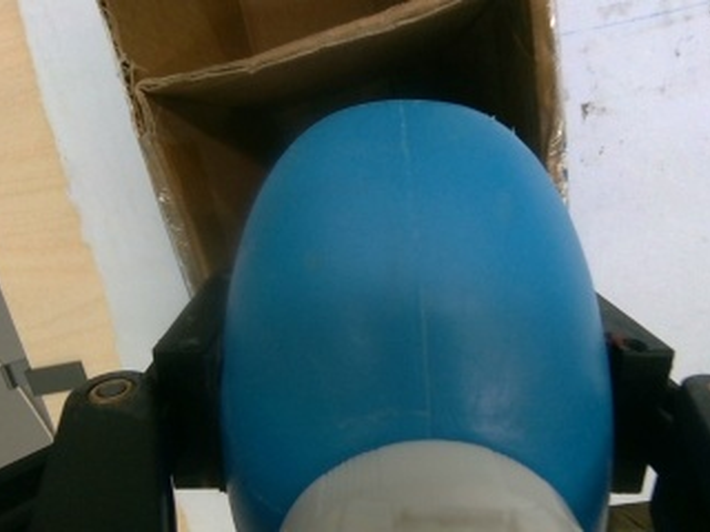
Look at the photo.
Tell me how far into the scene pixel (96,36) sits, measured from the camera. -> I'd estimate 27.5 centimetres.
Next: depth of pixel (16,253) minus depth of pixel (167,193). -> About 19.7 centimetres further away.
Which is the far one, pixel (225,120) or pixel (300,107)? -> Pixel (300,107) is further away.
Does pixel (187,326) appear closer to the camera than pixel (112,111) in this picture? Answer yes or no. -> yes
